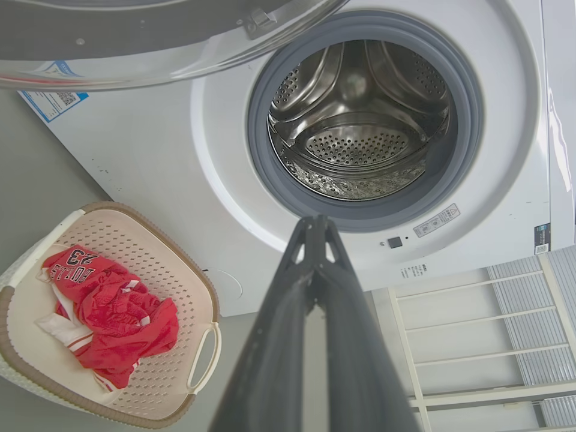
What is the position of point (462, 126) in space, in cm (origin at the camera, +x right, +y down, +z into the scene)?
(24.4, -12.6, 38.2)

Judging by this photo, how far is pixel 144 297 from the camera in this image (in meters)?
0.525

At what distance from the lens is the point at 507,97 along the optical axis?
349 mm

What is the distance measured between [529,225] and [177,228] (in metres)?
0.617

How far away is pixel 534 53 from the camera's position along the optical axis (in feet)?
1.014

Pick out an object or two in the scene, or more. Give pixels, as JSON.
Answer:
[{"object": "white metal rack", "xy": [478, 336]}]

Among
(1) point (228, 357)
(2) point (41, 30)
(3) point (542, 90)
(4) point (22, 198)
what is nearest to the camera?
(2) point (41, 30)

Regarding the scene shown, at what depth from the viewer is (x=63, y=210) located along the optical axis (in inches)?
20.72

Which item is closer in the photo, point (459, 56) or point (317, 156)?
point (459, 56)

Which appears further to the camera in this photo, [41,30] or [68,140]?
[68,140]

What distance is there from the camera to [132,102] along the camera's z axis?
45.6 centimetres

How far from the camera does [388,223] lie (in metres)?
0.505

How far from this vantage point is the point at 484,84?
34.9 centimetres

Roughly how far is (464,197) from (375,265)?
20.0cm

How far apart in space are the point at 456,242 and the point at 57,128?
704mm

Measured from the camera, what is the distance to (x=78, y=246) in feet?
1.642

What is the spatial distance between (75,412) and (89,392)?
0.043 m

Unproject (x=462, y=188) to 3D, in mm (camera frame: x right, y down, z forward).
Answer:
(273, -43, 432)
